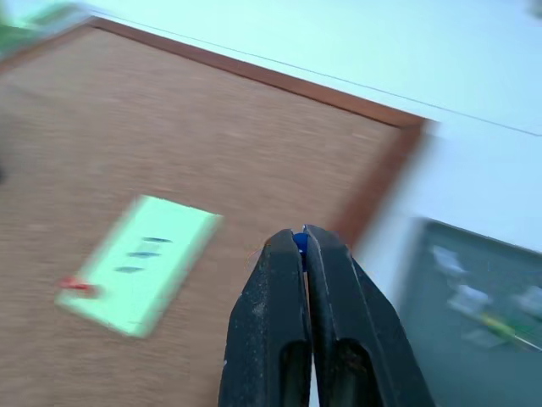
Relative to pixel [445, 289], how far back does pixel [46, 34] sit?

8.5 in farther.

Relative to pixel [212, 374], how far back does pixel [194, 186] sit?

2.7 in farther.

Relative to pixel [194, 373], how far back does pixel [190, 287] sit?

1.0 in farther.

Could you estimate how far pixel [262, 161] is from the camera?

That's 8.6 in.

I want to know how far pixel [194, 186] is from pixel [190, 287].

Looks like 2.7 in.

